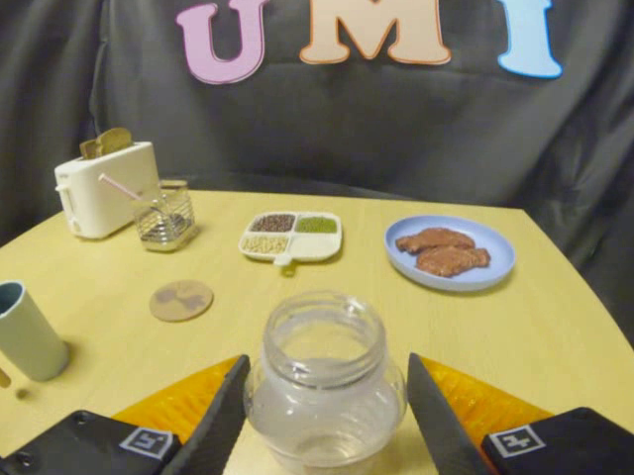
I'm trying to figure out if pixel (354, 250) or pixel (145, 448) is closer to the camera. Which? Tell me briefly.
Pixel (145, 448) is in front.

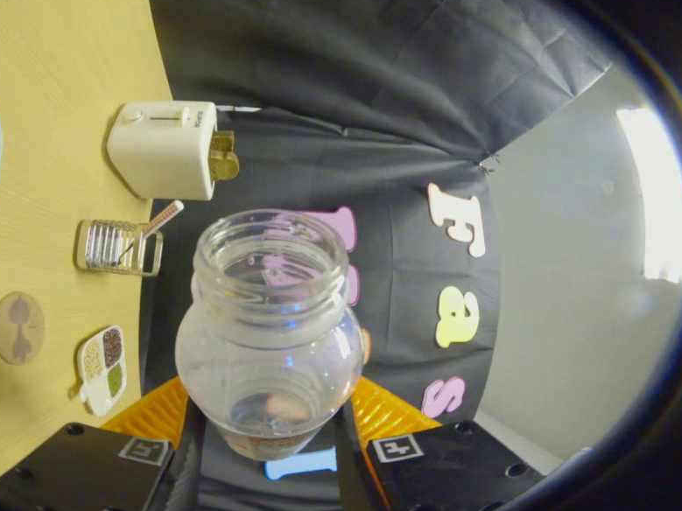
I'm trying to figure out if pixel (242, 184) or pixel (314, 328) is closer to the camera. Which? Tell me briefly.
Pixel (314, 328) is in front.

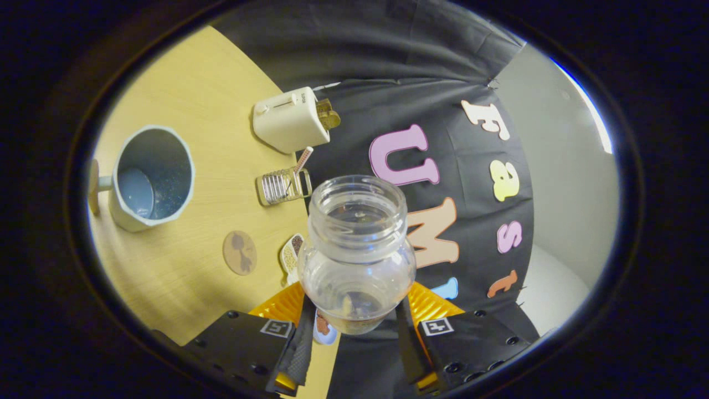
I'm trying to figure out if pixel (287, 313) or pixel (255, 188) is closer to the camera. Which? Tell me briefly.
Pixel (287, 313) is in front.

